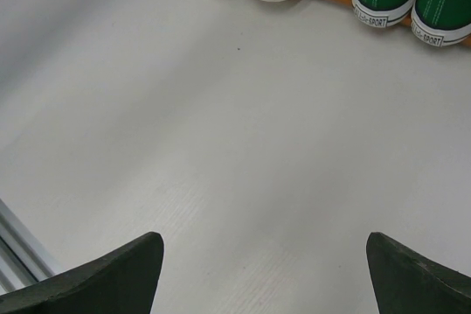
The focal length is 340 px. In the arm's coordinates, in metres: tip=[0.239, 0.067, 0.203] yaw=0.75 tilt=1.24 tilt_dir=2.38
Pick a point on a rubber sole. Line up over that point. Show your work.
Rubber sole: at (439, 38)
Where the gripper would land: (297, 287)
Error right in the image ≈ 0.153 m
Error up in the image ≈ 0.237 m
Image right, in the arm's axes = (cos(yaw), sin(yaw)) = (cos(0.75), sin(0.75)) = (0.732, 0.682)
Image up, in the arm's axes = (-sin(yaw), cos(yaw)) = (-0.682, 0.732)
Move = error right × image right + error up × image up = 0.153 × (0.732, 0.682) + 0.237 × (-0.682, 0.732) = (-0.050, 0.278) m
Target = tip + move = (0.239, 0.067) + (-0.050, 0.278) = (0.189, 0.345) m
Distance to move = √((-0.050)² + 0.278²) = 0.282 m
Already lined up (within 0.02 m)? 0.282 ≥ 0.02, so no
